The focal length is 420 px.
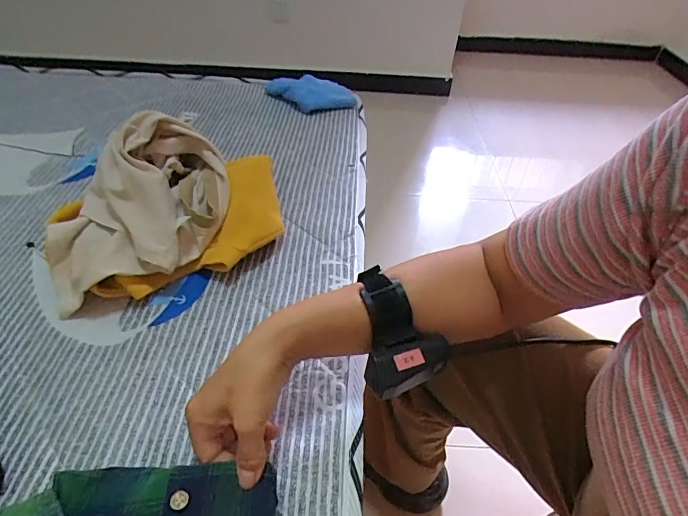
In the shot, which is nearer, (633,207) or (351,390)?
(633,207)

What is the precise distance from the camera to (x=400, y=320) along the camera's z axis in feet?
1.130

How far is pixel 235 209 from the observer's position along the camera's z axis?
0.476m

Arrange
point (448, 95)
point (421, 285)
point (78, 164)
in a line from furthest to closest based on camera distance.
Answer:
point (448, 95)
point (78, 164)
point (421, 285)

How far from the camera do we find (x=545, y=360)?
1.344 feet

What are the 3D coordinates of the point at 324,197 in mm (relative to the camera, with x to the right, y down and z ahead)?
(-28, -84, 592)

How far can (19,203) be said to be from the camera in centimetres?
57.4

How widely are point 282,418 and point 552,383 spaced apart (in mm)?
260

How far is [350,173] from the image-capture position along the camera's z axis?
0.639m

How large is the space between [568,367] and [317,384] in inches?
9.58

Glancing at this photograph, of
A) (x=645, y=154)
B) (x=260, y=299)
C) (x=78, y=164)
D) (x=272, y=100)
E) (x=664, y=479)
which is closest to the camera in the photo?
(x=664, y=479)

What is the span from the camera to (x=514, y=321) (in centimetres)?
36.9

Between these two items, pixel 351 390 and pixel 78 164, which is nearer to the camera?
pixel 351 390

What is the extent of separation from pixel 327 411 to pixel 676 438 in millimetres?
247

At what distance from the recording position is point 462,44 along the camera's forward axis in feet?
6.369

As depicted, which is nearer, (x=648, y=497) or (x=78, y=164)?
(x=648, y=497)

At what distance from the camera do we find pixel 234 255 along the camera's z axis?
467 millimetres

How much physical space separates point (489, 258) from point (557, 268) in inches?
2.68

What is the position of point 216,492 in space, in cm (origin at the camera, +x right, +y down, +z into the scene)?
(-8.9, 16.4, 29.6)

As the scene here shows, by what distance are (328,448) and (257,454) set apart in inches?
2.99

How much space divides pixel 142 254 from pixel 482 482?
66.8cm

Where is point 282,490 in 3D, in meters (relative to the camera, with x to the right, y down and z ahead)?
(-0.048, 0.181, 0.330)

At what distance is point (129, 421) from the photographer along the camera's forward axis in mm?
364
